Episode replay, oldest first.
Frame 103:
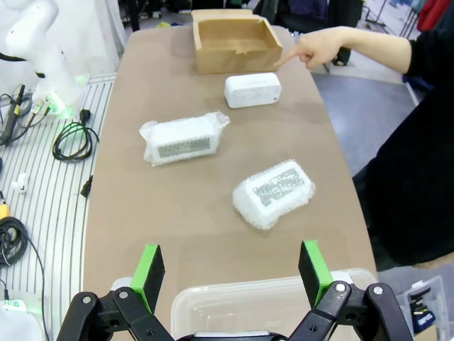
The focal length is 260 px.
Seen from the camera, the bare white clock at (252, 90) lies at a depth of 0.60 meters.
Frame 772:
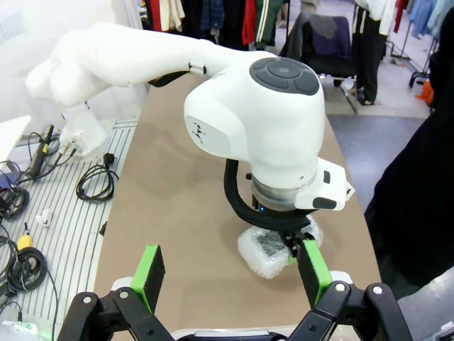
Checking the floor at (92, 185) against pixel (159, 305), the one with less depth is pixel (159, 305).
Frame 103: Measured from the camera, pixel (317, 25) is 1.89 meters away.
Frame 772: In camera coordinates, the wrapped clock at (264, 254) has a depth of 0.43 meters.
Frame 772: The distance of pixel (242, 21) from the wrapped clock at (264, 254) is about 1.71 meters.
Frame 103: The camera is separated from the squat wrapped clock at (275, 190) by 0.47 meters.
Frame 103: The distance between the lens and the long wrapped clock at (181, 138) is 0.50 meters.
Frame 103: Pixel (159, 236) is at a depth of 0.48 meters.
